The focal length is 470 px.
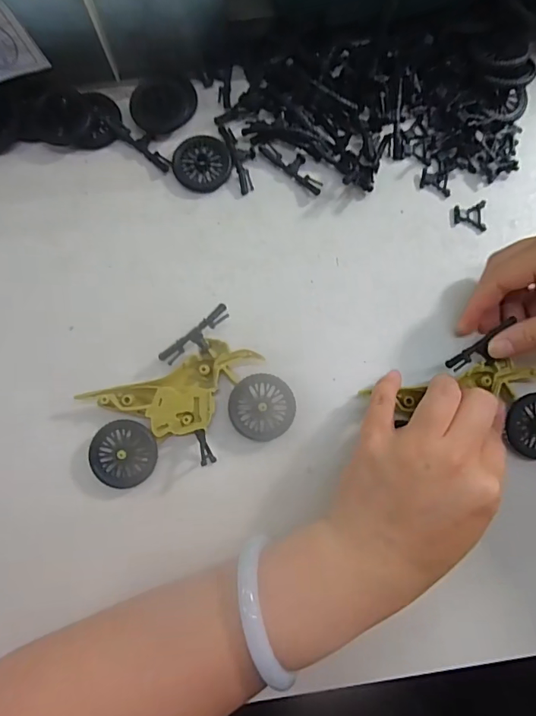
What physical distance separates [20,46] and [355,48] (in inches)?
8.12

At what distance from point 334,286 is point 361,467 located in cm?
11.9

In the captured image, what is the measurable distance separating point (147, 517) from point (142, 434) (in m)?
0.05

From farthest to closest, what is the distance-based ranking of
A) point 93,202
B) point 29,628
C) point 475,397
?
point 93,202, point 29,628, point 475,397

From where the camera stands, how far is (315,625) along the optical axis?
0.681ft

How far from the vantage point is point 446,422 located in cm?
22.6

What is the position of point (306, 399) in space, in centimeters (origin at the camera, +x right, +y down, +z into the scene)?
(2.3, 2.5, 28.3)

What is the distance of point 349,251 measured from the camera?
0.30m

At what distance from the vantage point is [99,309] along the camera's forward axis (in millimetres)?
288

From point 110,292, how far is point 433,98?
9.58 inches

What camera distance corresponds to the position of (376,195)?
12.04 inches

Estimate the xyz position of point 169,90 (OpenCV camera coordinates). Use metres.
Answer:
(-0.063, -0.171, 0.299)

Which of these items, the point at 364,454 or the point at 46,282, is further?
the point at 46,282

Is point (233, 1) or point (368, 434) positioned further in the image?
point (233, 1)

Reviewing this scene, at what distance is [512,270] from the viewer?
0.834 feet

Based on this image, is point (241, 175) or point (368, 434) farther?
point (241, 175)

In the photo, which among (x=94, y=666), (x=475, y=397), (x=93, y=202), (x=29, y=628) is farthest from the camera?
(x=93, y=202)

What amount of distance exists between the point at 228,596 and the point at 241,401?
0.10 metres

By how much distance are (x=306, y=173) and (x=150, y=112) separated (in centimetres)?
10.7

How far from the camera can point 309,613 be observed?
208 millimetres

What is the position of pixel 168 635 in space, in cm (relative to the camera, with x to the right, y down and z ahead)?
(-4.4, 12.2, 20.6)

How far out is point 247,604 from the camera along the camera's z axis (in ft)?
0.67

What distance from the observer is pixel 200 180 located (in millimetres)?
301
